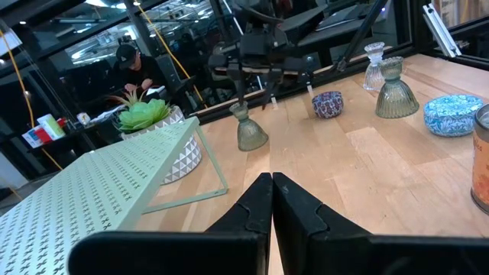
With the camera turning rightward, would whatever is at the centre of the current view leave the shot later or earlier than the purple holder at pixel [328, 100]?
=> Earlier
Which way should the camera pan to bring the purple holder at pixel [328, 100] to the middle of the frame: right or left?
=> Right
